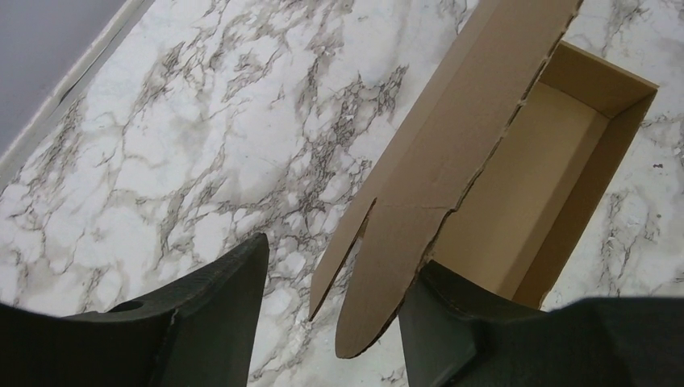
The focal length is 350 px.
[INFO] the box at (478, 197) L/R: right
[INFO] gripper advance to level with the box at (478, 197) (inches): 6.1
